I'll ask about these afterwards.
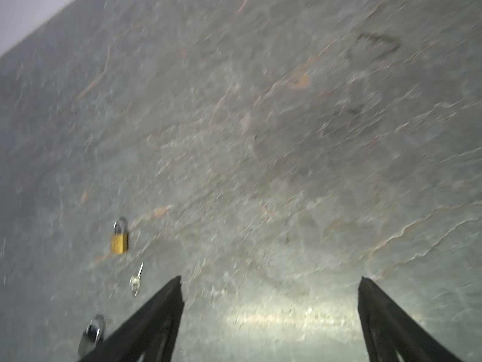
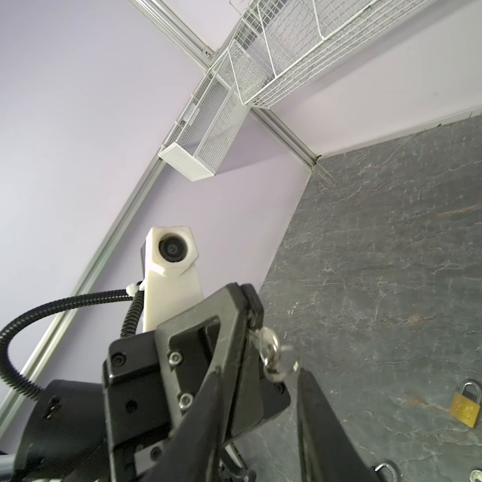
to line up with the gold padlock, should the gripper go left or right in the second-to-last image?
left
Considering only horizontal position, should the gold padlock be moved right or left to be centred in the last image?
left
